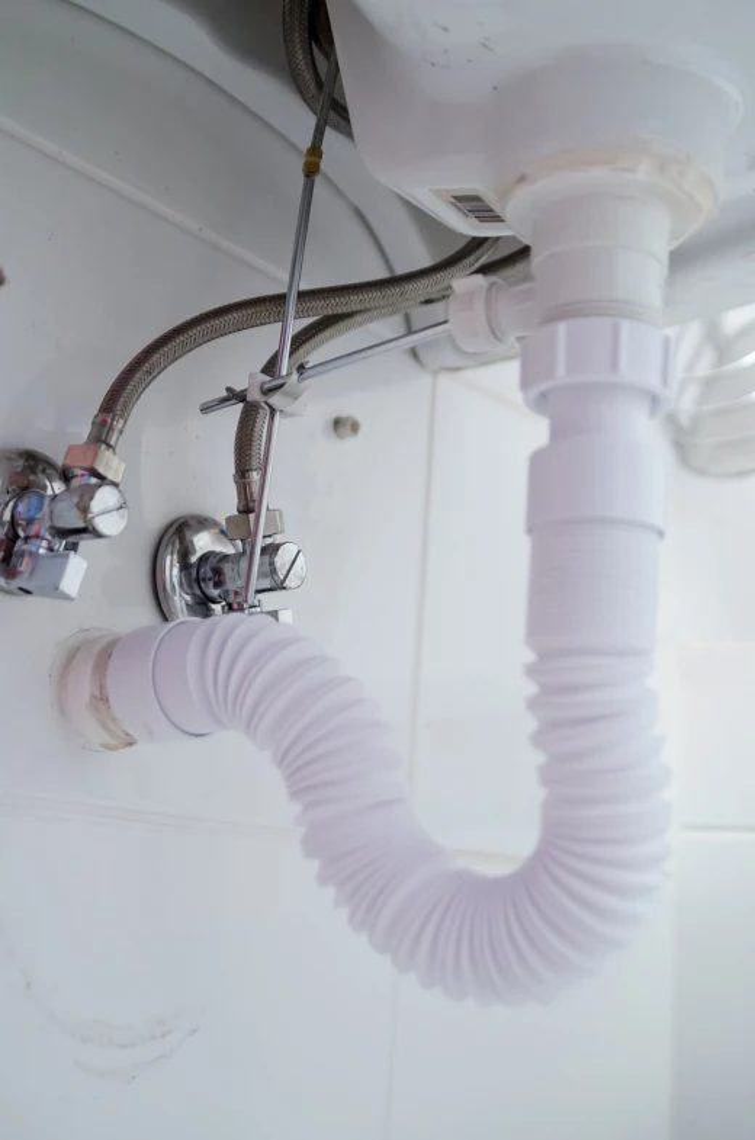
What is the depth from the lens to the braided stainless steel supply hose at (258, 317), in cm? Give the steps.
Opposite edges: (87, 437), (495, 240)
Actual span across the view ≈ 28.2 cm
Span in the image = sqrt((495 - 87)^2 + (437 - 240)^2) = 453 px
Focal length ≈ 1070 px
Distance = focal length * actual span / span in the image = 1070 * 28.2 / 453 = 66.6 cm
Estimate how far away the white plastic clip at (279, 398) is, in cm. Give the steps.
Opposite edges: (246, 394), (305, 394)
Actual span across the view ≈ 3.5 cm
Span in the image = 305 - 246 = 59 px
Distance = focal length * actual span / span in the image = 1070 * 3.5 / 59 = 63.5 cm
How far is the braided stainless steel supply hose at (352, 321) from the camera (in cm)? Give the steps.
Opposite edges: (233, 479), (529, 252)
Actual span across the view ≈ 24.4 cm
Span in the image = sqrt((529 - 233)^2 + (479 - 252)^2) = 373 px
Distance = focal length * actual span / span in the image = 1070 * 24.4 / 373 = 70.0 cm
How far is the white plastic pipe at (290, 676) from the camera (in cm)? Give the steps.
Opposite edges: (552, 206), (546, 997)
Actual span across the view ≈ 36.0 cm
Span in the image = sqrt((552 - 546)^2 + (997 - 206)^2) = 791 px
Distance = focal length * actual span / span in the image = 1070 * 36.0 / 791 = 48.7 cm
